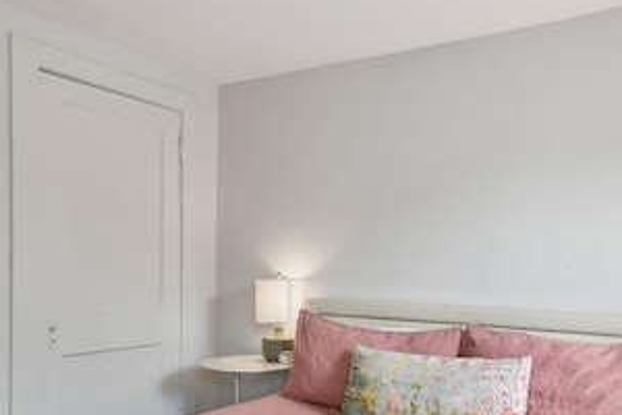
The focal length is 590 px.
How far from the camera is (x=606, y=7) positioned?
2.47 metres

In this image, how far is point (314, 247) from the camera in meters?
3.39

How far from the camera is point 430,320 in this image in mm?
2812

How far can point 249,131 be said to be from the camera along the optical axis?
3.75 m

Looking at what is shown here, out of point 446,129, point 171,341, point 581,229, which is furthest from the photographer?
point 171,341

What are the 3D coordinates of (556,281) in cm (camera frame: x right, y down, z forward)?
(112, 33, 252)

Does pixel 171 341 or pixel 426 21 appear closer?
pixel 426 21

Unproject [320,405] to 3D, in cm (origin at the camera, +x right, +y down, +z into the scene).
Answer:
(5, 89, 257)

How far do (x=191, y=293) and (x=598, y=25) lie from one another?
265cm

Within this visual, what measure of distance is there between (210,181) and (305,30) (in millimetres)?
1284

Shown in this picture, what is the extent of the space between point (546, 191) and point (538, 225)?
16cm

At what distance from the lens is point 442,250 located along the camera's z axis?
2883mm

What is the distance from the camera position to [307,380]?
103 inches

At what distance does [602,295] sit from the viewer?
2.39m

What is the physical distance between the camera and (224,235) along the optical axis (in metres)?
3.82

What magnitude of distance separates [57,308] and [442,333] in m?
1.86

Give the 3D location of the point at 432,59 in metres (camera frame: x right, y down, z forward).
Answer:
(0.63, -0.74, 3.02)

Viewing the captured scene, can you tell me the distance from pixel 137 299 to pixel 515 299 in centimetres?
205

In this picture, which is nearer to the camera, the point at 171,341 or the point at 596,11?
the point at 596,11

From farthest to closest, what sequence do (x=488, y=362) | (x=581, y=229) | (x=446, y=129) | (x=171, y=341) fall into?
(x=171, y=341) > (x=446, y=129) > (x=581, y=229) > (x=488, y=362)

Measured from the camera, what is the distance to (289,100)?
3585 millimetres

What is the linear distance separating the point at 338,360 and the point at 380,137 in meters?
1.23
